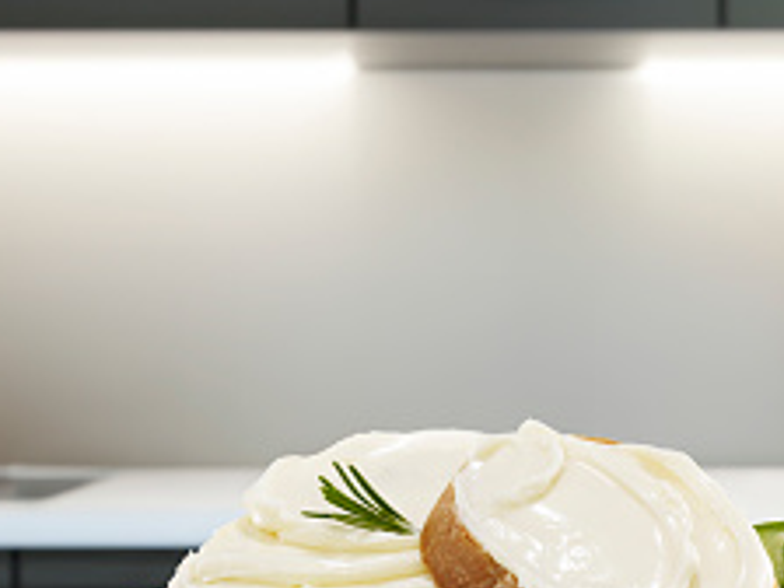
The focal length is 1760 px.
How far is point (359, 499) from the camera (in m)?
0.880
